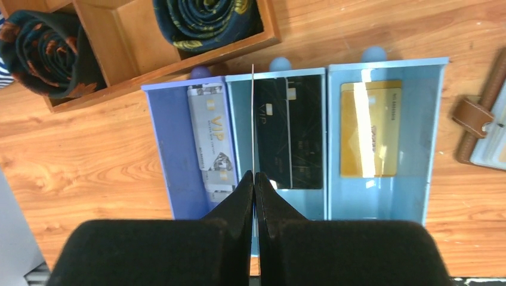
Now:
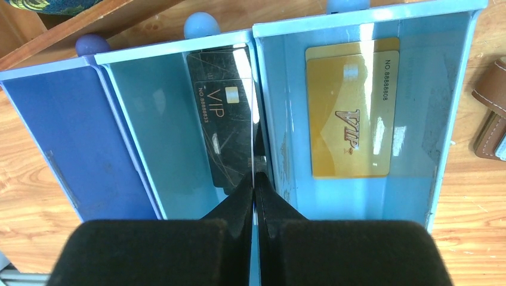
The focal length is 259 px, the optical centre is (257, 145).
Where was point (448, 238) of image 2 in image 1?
[443, 229]
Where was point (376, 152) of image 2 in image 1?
[386, 157]
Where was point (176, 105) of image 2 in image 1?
[254, 115]
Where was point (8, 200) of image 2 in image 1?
[69, 196]
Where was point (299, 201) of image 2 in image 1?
[330, 195]
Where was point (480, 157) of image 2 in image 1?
[461, 163]
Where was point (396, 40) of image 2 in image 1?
[399, 81]
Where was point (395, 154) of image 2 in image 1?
[400, 159]
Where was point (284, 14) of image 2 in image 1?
[330, 62]
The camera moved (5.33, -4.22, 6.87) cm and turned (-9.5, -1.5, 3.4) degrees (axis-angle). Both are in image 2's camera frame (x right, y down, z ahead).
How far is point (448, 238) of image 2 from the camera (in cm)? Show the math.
In image 1: (443, 229)
Lens distortion: small
Without the rotation = (443, 229) rotated by (9.5, 1.5, -3.4) degrees = (450, 174)
Disparity in y = 174 - 238 = -64 px
Pixels from centre = 174 - 145 = 29 px
Depth = (focal length * move down - pixels from centre * move ahead) / disparity = (259 * (-4.22) - 29 * 6.87) / (-64) = (-1092.98 - 199.23) / (-64) = -1292.21 / (-64) = 20.2 cm
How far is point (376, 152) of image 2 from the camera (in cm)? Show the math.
In image 1: (386, 157)
Lens distortion: small
Without the rotation = (386, 157) rotated by (9.5, 1.5, -3.4) degrees = (395, 106)
Disparity in y = 106 - 152 = -46 px
Pixels from centre = 106 - 145 = -39 px
Depth = (focal length * move down - pixels from centre * move ahead) / disparity = (259 * (-4.22) - (-39) * 6.87) / (-46) = (-1092.98 - (-267.93)) / (-46) = -825.05 / (-46) = 17.9 cm
